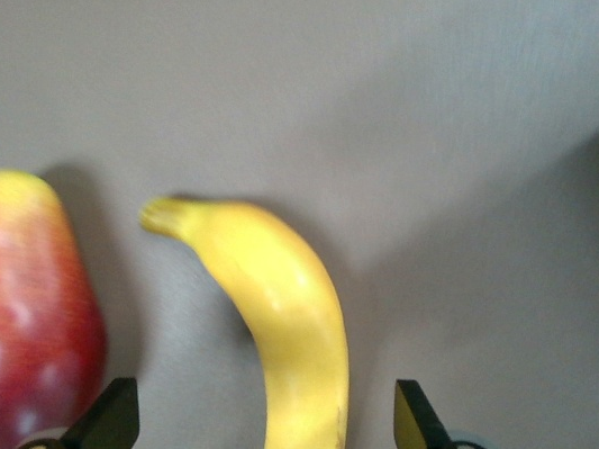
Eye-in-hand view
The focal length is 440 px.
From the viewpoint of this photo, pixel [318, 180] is 19.6 cm away.
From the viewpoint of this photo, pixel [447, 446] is 10.8 cm away.
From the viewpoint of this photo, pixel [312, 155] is 19.6 cm away.
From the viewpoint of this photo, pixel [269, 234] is 17.0 cm away.
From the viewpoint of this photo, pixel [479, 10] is 18.6 cm away.
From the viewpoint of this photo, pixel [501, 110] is 18.7 cm away.
